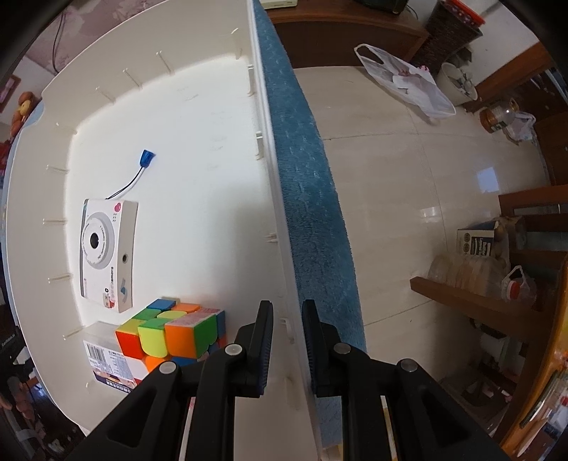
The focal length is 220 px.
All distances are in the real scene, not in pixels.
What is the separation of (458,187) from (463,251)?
0.329m

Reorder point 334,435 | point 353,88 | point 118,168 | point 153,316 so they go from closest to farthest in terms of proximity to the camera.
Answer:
point 153,316
point 118,168
point 334,435
point 353,88

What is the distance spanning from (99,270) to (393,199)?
946mm

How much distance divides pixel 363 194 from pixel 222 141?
77.5 centimetres

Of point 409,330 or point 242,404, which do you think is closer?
point 242,404

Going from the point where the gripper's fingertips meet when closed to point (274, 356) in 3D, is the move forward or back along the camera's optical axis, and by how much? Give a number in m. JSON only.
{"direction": "forward", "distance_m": 0.025}

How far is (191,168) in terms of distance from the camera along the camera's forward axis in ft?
0.480

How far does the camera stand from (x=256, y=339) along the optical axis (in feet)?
0.280

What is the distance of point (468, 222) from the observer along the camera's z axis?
84.2 cm

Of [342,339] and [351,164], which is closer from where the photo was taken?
[342,339]

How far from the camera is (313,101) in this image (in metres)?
0.788

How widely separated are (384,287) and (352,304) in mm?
783

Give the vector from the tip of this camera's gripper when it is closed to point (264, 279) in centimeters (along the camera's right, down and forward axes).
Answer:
(-1.7, -1.6, 2.3)

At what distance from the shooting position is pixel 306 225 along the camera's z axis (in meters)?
0.149

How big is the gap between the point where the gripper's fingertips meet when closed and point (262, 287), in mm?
31

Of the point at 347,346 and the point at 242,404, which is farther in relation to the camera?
the point at 242,404

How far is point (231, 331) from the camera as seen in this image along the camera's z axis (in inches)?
6.04

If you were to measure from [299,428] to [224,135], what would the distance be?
26.4 centimetres

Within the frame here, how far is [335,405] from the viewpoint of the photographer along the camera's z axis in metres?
0.161

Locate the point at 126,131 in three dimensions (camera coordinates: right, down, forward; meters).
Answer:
(-0.152, -0.112, 0.142)

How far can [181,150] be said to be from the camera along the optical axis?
0.145 metres

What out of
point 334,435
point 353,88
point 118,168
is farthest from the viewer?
point 353,88

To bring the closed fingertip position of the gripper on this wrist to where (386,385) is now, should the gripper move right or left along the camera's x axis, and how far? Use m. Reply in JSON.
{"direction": "right", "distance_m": 0.035}

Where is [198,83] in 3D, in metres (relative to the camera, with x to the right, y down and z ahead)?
(-0.079, -0.149, 0.140)

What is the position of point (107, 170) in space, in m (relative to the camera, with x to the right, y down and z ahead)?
(-0.170, -0.076, 0.143)

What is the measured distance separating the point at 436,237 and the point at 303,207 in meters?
0.967

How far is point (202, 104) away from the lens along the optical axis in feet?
0.467
